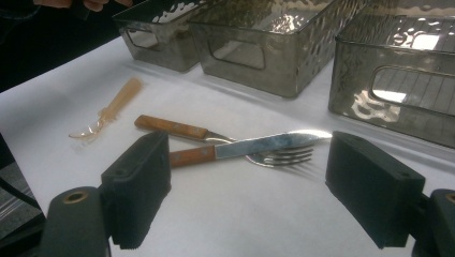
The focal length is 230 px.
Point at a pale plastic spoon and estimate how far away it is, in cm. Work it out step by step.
Location: (131, 88)
Opposite edges: (79, 137), (141, 82)
Size in the image = √((141 − 79)² + (137 − 82)²) = 83 px
Physical size ≈ 11.2 cm
Depth = focal length × physical size ÷ size in the image = 230 × 11.2 ÷ 83 = 31.0 cm
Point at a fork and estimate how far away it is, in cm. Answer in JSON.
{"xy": [290, 156], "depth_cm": 20.6}
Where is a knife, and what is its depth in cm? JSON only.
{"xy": [298, 138], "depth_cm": 21.8}
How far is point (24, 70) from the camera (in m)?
0.552
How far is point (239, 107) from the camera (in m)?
0.271
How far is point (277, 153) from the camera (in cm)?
21.0
